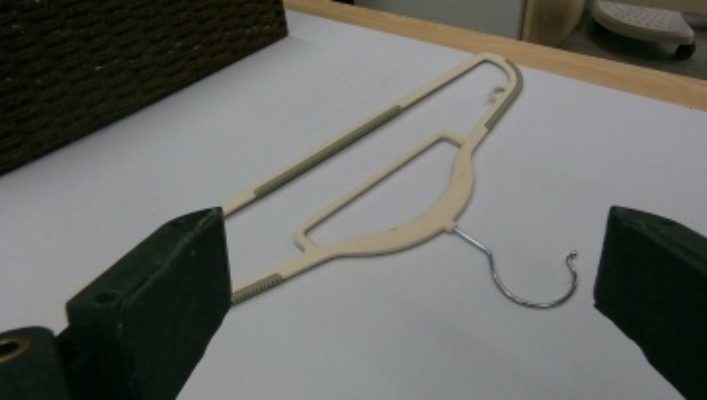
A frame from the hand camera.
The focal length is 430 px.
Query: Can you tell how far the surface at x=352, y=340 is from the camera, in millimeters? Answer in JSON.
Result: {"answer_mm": 225}
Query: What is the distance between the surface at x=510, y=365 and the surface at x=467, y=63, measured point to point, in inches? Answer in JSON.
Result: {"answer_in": 12.3}
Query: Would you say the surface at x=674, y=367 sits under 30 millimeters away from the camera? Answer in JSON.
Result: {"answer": false}
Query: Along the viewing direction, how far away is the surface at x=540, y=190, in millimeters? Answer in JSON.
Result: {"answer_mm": 287}
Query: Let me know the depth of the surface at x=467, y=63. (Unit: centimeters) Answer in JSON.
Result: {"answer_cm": 42.2}
